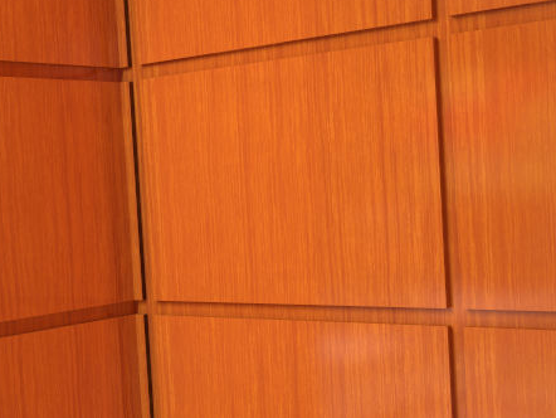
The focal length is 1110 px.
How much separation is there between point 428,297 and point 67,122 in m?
1.33

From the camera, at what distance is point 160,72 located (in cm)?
374

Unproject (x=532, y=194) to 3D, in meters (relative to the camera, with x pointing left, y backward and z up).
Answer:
(-0.67, -2.92, 0.04)

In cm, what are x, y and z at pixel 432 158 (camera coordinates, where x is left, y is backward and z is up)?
(-43, -310, 14)

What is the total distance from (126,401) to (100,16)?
1307 millimetres

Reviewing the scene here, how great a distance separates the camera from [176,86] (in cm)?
367

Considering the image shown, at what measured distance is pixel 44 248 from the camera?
354 cm

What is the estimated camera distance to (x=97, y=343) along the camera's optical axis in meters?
3.71

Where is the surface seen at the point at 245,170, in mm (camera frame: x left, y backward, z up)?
(101, -3512, 120)

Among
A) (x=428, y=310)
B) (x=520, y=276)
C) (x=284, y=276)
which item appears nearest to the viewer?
(x=520, y=276)

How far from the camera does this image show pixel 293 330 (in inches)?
135

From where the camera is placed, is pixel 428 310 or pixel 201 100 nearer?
pixel 428 310

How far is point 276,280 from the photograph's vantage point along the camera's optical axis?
3.46 metres

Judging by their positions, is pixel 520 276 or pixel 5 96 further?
pixel 5 96

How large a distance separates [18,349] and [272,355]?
79 centimetres

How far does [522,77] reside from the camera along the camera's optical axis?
293 cm

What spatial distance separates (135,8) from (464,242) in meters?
1.45

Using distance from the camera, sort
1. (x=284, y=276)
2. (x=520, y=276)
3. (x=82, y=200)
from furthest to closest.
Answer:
(x=82, y=200) → (x=284, y=276) → (x=520, y=276)

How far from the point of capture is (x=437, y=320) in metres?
3.14

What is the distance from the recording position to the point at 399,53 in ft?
10.3

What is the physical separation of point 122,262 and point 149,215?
19 centimetres

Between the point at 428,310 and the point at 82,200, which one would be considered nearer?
the point at 428,310

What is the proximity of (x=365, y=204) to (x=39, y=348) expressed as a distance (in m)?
1.14
